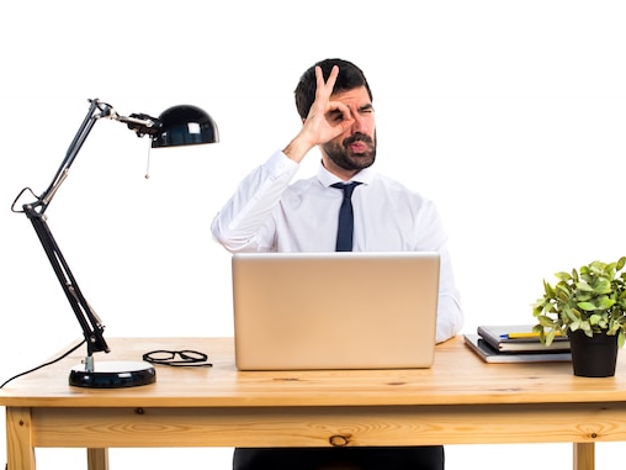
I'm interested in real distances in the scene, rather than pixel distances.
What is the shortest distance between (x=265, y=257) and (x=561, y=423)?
0.80 m

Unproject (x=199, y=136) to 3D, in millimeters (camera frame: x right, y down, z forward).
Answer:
(-290, -251, 2506)

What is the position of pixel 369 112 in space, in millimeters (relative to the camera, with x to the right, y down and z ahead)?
(195, -425, 3408)

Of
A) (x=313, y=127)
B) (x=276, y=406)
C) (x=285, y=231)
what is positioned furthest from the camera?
(x=285, y=231)

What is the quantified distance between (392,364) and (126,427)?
0.67m

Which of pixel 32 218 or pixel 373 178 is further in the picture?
pixel 373 178

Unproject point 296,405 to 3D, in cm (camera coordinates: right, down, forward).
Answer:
(-4, 39, 223)

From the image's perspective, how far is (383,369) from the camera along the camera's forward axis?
2.48 m

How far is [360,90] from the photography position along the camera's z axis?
11.2 ft

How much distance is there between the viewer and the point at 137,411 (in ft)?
7.49

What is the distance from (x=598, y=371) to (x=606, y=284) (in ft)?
0.71

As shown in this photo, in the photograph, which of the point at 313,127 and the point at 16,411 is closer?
the point at 16,411

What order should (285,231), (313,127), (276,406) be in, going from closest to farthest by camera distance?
(276,406)
(313,127)
(285,231)

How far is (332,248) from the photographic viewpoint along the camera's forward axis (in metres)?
3.44

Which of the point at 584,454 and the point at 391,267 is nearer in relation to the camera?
the point at 391,267

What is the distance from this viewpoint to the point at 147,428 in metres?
2.29

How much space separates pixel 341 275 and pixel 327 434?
1.26 feet

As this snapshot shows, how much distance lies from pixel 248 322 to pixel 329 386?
27 cm

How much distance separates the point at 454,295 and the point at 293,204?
731 mm

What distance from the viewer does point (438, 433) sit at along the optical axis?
7.51 ft

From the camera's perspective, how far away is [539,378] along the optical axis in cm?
239

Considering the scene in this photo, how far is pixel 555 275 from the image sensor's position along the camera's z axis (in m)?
2.46

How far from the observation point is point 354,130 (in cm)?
341
